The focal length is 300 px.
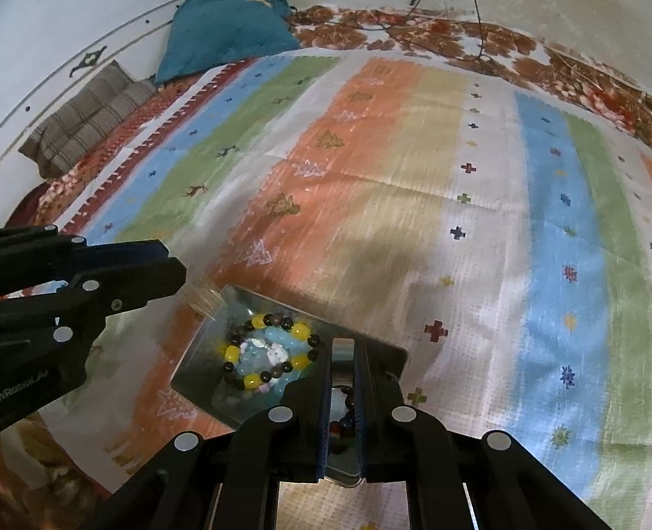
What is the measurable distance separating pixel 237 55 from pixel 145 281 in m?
0.79

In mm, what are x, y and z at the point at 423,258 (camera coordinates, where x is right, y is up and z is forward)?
(94, 7, 282)

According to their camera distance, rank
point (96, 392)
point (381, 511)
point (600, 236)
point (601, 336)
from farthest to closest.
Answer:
point (600, 236)
point (96, 392)
point (601, 336)
point (381, 511)

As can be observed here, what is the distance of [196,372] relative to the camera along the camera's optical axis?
0.20 metres

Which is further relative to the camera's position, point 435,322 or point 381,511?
point 435,322

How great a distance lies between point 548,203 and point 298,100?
42.5 centimetres

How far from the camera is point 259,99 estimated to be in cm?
50.5

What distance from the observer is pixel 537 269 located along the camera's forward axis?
25.6cm

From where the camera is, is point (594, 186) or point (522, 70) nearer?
point (594, 186)

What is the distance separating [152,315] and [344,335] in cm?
20.6

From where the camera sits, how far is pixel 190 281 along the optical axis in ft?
0.95

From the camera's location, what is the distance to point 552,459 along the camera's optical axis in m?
0.16

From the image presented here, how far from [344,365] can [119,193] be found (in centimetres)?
49.5

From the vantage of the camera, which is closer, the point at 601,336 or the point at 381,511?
the point at 381,511

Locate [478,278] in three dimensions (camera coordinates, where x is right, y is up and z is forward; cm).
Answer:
(14.4, -1.1, 26.2)

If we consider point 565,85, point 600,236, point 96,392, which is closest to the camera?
point 96,392

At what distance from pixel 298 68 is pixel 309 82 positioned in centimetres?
9.8

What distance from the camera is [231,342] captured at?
242mm

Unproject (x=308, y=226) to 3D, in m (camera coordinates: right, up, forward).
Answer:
(-0.019, 0.040, 0.317)

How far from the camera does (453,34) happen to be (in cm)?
60.5

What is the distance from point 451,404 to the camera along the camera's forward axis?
7.84 inches

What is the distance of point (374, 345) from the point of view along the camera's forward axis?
183 millimetres

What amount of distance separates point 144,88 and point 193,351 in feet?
2.60
